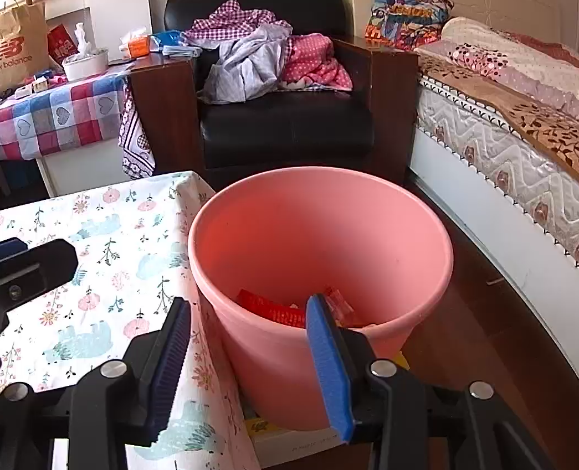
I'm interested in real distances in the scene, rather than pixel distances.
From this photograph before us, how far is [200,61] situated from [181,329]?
1317 millimetres

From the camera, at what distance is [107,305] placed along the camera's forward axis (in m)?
0.26

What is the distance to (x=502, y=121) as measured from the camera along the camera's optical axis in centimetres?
71.1

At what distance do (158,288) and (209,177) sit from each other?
0.80 meters

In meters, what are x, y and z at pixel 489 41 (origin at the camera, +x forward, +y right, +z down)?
(0.981, 0.793, -0.712)

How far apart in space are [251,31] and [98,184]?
0.82 meters

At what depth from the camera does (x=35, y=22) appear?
89.0cm

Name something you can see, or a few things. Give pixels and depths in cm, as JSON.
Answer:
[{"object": "cloth", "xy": [114, 251], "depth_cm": 31.5}, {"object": "bucket", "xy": [319, 240], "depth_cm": 40.4}]

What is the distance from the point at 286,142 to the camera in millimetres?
1001

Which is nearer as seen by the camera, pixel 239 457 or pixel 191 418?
pixel 191 418

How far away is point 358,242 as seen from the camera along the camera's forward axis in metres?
0.39

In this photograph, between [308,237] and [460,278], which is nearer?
[308,237]

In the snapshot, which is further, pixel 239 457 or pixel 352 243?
pixel 352 243

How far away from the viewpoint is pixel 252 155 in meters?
1.00

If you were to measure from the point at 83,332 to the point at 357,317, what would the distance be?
1.047 feet

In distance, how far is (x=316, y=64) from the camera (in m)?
1.10

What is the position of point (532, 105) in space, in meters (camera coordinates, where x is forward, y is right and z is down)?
(0.720, 0.689, -0.340)

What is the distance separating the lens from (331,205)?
14.82 inches
